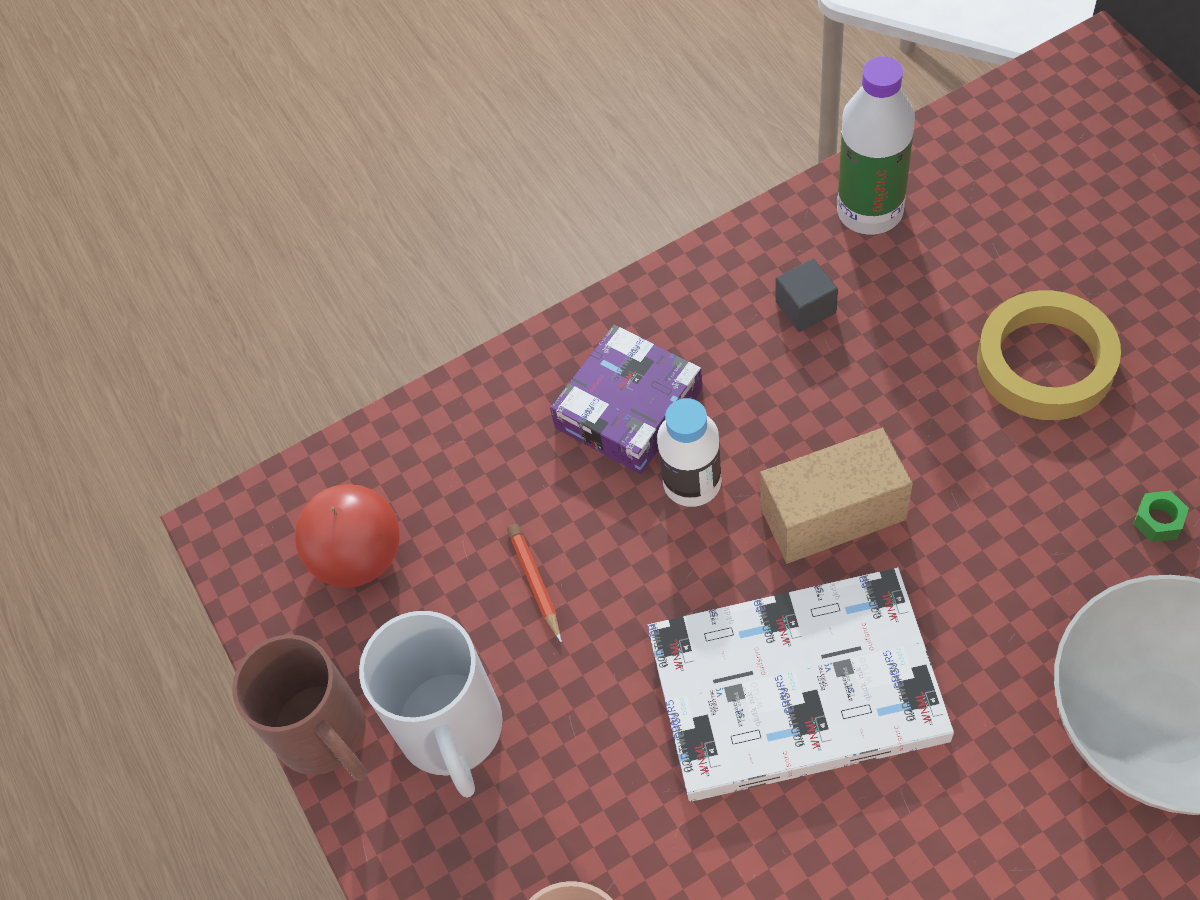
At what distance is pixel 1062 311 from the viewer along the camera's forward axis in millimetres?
1193

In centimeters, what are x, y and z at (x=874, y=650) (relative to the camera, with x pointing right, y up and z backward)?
(19.5, -14.3, -106.8)

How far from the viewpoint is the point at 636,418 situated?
1.167 metres

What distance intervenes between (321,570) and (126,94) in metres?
1.852

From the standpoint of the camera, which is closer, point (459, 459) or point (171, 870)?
point (459, 459)

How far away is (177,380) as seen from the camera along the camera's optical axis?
2370mm

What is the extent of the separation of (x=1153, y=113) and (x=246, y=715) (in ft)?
2.983

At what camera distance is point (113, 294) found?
8.098 ft

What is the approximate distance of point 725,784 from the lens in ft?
3.387

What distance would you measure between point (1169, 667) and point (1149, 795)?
0.104 metres

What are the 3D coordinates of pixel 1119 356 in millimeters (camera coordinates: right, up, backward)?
(402, 72, -1163)

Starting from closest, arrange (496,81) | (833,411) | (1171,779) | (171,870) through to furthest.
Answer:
(1171,779) < (833,411) < (171,870) < (496,81)

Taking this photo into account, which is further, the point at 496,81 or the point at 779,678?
the point at 496,81

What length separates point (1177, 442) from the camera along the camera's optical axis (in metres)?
1.148

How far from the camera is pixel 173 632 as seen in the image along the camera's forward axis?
215.3cm

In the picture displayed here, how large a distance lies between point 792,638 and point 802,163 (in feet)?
4.990

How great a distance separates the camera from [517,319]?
2364mm

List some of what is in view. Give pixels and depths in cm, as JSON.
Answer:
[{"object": "bottle", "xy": [875, 150], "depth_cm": 118.0}, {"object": "mug", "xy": [424, 683], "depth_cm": 110.7}]
